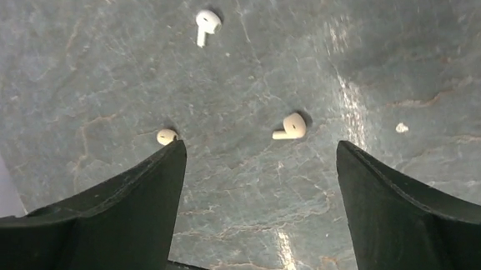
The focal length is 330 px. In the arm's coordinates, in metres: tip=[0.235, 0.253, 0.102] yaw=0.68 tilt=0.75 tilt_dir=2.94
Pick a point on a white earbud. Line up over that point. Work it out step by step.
White earbud: at (293, 122)
Spot straight below the gripper: (329, 97)
Error right in the picture ≈ -0.022 m
Error up in the picture ≈ -0.019 m
Picture right, in the arm's axes = (cos(yaw), sin(yaw)) = (cos(0.68), sin(0.68)) = (0.778, 0.629)
Picture up, in the arm's axes = (-sin(yaw), cos(yaw)) = (-0.629, 0.778)
Move = error right * picture right + error up * picture up = -0.022 * (0.778, 0.629) + (-0.019) * (-0.629, 0.778) = (-0.005, -0.029) m
Goal = tip + move = (0.235, 0.253) + (-0.005, -0.029) = (0.230, 0.224) m
Distance to move = sqrt((-0.005)^2 + (-0.029)^2) = 0.029 m
Already lined up (within 0.02 m)? 0.029 >= 0.02, so no
